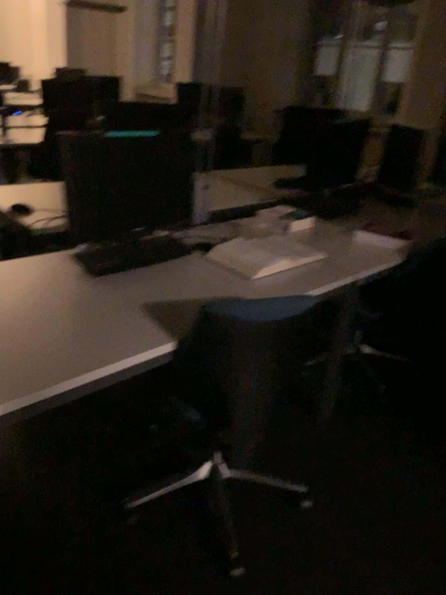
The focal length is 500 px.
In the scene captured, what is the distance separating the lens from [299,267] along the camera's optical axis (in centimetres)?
182

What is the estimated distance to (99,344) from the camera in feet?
4.19

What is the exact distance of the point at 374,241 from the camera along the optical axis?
2176 mm

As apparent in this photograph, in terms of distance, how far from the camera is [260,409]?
1.45 m

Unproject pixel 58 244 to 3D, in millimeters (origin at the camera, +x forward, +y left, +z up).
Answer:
(2207, 728, 208)

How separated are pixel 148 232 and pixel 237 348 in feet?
2.45

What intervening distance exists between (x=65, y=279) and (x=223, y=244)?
2.14ft

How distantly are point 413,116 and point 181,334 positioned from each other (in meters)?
2.23

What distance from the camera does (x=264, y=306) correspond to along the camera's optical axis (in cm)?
128

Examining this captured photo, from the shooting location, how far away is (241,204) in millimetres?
2320

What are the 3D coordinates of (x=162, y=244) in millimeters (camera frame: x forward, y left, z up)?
(1877, 225, 177)

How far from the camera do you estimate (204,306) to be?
1363 millimetres

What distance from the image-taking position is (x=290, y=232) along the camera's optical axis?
215 cm

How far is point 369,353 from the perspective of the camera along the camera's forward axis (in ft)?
8.97

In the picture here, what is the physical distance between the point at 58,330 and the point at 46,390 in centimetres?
24

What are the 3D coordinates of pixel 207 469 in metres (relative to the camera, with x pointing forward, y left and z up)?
(1.80, 0.06, -0.65)
